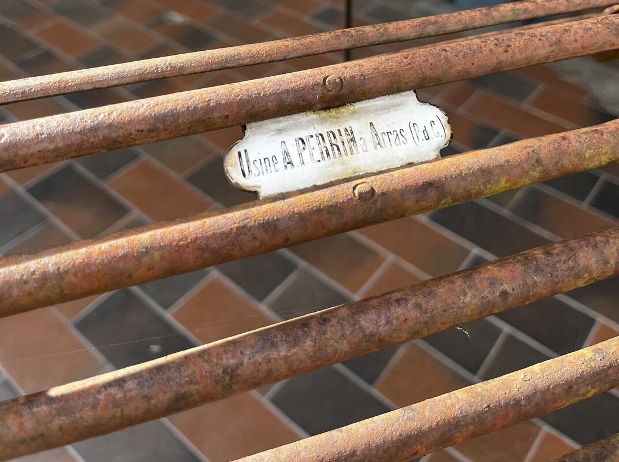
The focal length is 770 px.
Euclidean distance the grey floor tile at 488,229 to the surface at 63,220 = 55.2 centimetres
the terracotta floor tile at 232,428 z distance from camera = 83.8 centimetres
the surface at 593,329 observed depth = 91.1 centimetres
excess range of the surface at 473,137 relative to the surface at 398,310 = 48.6 centimetres
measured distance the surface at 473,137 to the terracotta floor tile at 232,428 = 54.1 centimetres
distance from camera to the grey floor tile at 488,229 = 100.1 centimetres
